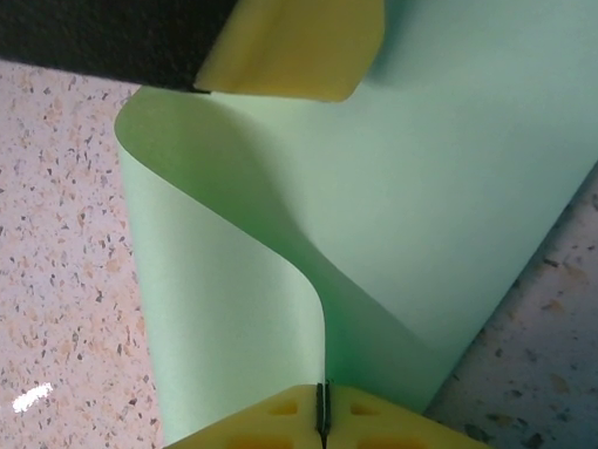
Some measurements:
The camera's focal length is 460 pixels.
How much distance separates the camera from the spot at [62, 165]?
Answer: Roughly 15.1 centimetres from the viewpoint.
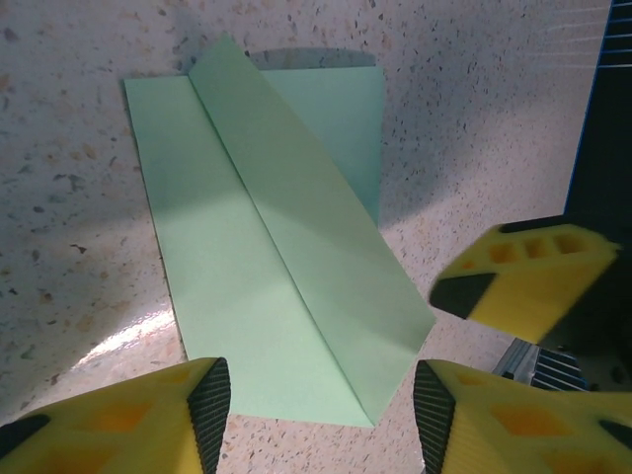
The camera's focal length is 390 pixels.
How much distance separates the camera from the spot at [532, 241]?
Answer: Roughly 14.7 centimetres from the viewpoint.
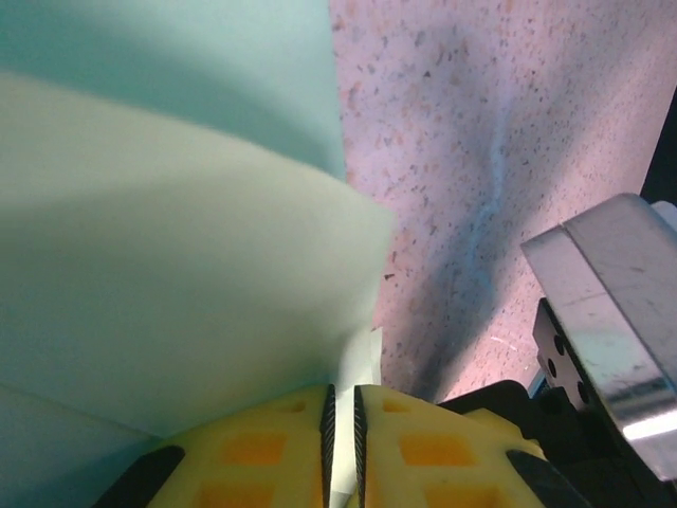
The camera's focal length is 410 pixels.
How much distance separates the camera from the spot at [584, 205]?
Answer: Roughly 26.3 centimetres from the viewpoint.
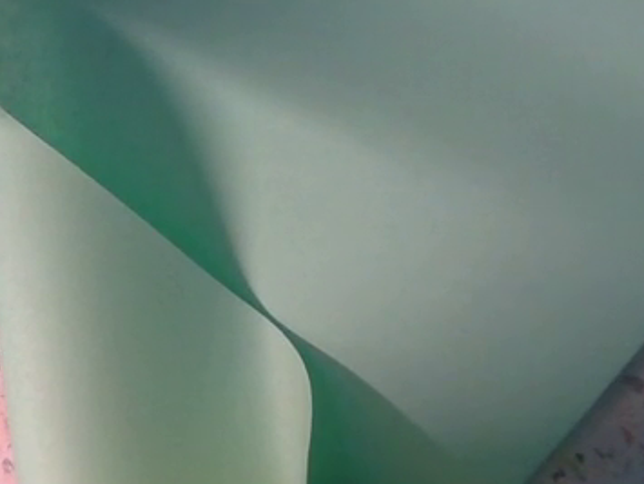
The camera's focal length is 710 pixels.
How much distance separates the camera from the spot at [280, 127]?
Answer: Roughly 9.5 centimetres from the viewpoint.
